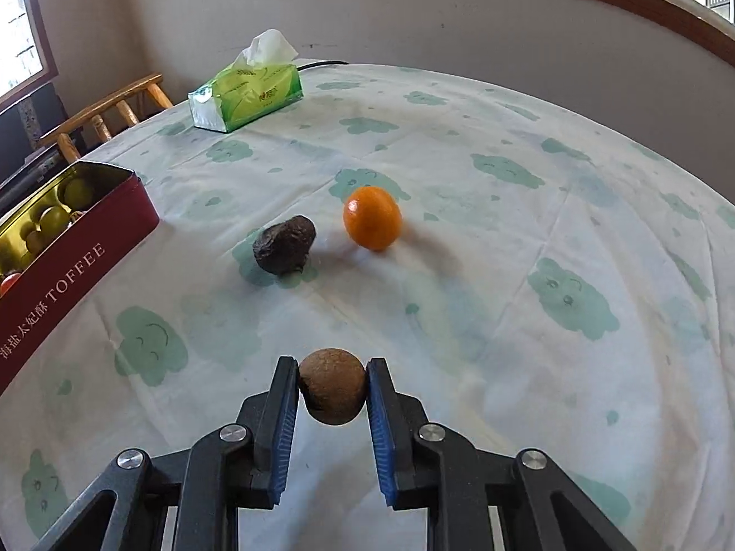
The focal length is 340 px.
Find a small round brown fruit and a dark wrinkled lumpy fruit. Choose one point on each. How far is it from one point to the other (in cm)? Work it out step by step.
Small round brown fruit: pixel (334, 393), depth ≈ 10.5 cm
Dark wrinkled lumpy fruit: pixel (285, 245), depth ≈ 18.7 cm
Difference across the image ≈ 6.1 cm
Depth difference = 18.7 − 10.5 = 8.2 cm
Straight-line distance = √(difference across the image² + depth difference²) = √(6.1² + 8.2²) = 10.2 cm
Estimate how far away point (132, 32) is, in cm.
183.6
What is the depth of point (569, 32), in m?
0.47
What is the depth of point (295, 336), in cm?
17.5
